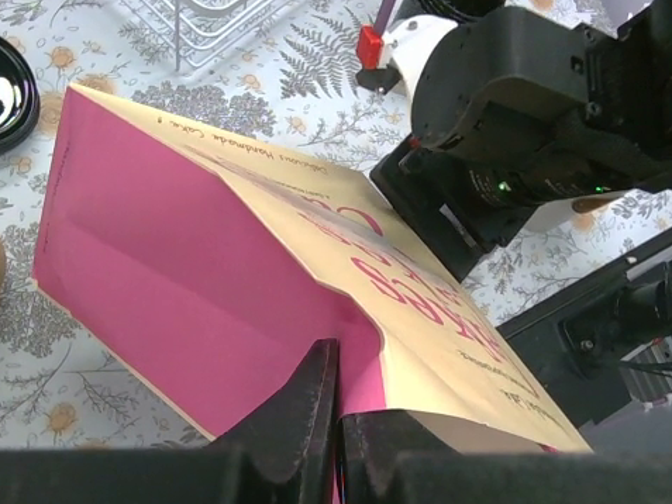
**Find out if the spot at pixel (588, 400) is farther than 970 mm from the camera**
No.

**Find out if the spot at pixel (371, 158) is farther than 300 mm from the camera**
Yes.

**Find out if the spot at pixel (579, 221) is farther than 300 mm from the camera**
Yes.

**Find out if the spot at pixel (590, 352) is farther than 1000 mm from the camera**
No.

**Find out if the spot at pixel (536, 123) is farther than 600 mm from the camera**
No.

